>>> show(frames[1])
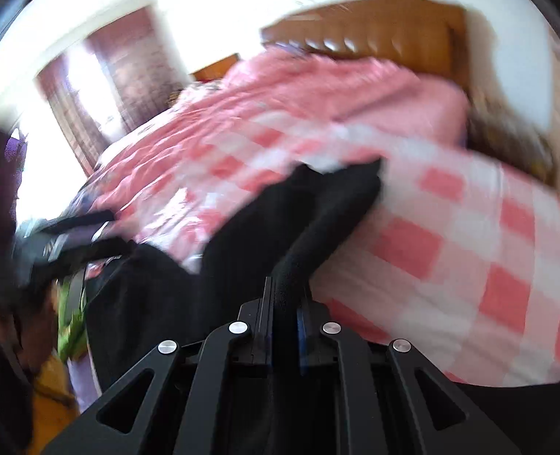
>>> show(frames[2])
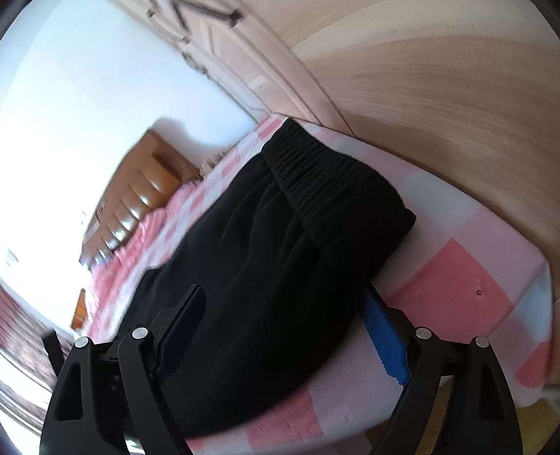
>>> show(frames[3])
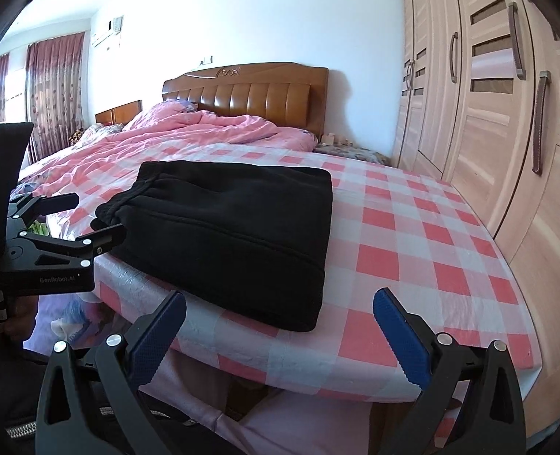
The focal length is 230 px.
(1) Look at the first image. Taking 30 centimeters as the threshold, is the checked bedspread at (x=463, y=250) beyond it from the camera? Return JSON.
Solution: {"answer": false}
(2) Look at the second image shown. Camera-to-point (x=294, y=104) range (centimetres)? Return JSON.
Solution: {"answer_cm": 29.6}
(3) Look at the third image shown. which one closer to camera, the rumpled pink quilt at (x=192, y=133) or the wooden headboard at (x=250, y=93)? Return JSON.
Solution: {"answer": "rumpled pink quilt"}
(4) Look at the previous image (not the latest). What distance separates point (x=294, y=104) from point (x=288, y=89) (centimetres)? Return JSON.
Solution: {"answer_cm": 3.7}
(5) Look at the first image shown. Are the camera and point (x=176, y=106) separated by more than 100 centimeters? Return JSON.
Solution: {"answer": true}
